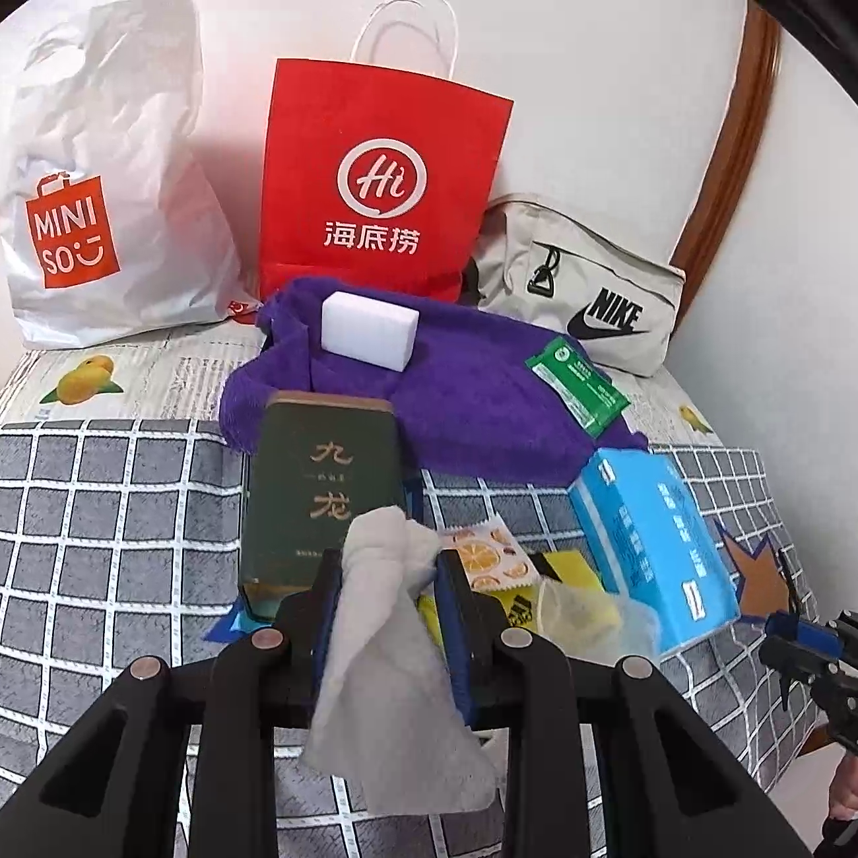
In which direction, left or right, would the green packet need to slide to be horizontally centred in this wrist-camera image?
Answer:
Left
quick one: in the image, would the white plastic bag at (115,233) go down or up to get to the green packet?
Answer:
Down
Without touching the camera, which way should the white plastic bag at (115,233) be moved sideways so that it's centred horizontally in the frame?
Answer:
Right
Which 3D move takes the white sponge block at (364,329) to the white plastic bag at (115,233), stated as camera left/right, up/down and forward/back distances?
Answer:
7.6 in to the left; 2.5 in up; 4.4 in back
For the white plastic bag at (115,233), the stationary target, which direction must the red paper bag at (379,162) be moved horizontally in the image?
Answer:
Left
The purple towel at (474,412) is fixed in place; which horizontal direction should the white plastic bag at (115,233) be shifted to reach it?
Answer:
Right
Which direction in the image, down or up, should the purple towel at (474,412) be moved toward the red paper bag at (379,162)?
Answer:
Up
